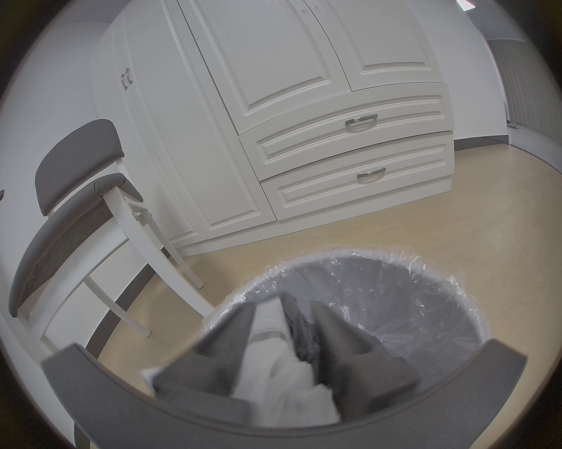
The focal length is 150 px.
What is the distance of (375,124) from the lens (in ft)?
1.25

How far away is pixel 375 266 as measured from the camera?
10.4 centimetres

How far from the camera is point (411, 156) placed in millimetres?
411

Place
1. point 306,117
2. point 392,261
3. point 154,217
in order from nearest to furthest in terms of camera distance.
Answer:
point 392,261, point 306,117, point 154,217

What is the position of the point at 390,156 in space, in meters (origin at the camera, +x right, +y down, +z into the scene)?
(0.380, -0.236, 0.430)

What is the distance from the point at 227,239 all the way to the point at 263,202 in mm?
303

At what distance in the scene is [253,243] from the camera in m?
0.74

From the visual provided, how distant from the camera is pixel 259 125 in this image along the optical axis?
44.4 cm

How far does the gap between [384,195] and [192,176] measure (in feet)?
2.60

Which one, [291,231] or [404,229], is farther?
[291,231]

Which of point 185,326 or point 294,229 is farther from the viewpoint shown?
point 294,229

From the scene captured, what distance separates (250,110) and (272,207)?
36.5cm

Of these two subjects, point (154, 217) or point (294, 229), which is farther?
point (154, 217)

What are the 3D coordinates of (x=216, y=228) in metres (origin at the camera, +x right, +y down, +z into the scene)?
(-0.320, 0.019, 0.716)

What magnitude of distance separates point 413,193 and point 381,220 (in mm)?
195

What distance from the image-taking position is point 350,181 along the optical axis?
50.6 centimetres

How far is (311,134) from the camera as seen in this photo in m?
0.43

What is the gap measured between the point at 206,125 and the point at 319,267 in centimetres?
59.9

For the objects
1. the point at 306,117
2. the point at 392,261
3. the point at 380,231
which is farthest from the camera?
the point at 380,231

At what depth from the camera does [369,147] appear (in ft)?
1.41

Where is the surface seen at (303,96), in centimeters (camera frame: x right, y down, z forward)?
(6.7, -39.5, 38.0)

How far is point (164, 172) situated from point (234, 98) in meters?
0.47

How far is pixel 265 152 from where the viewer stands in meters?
0.49
